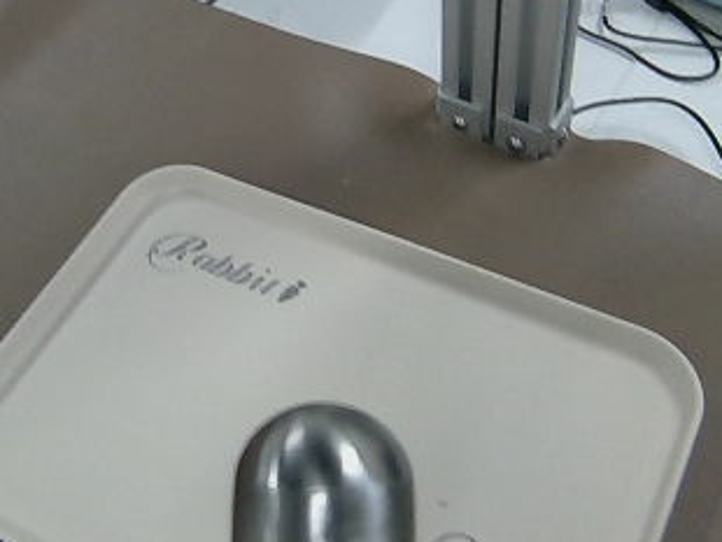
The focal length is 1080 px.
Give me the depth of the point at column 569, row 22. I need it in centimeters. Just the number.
53.8
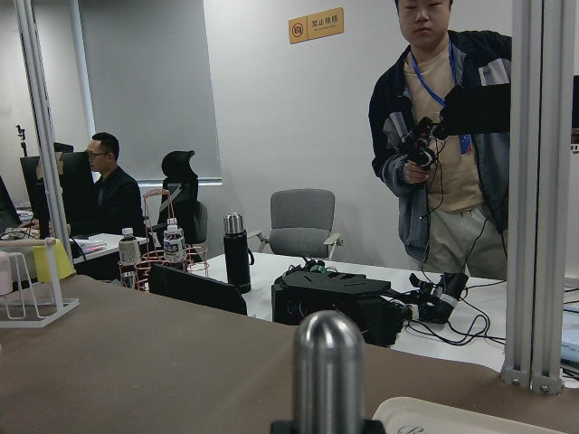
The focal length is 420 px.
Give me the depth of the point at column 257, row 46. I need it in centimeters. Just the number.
296.5
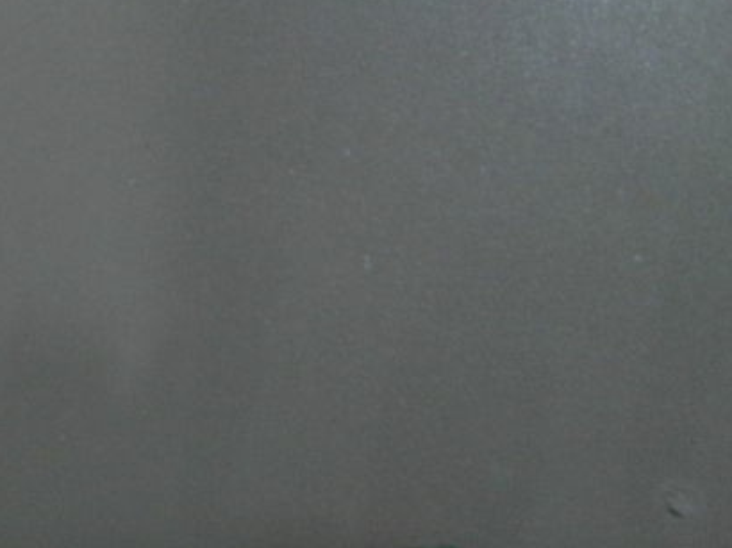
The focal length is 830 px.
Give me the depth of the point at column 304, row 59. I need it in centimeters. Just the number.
16.4
